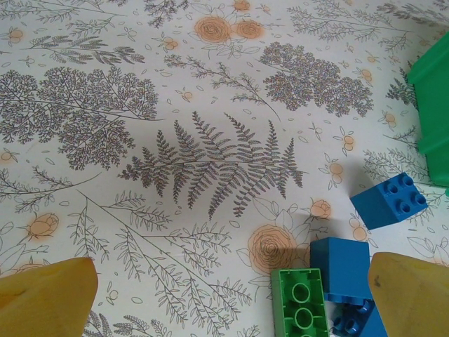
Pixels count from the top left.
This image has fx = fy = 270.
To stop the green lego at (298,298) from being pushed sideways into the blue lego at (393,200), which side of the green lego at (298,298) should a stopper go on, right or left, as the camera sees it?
right
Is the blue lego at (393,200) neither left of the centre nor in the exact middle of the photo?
yes
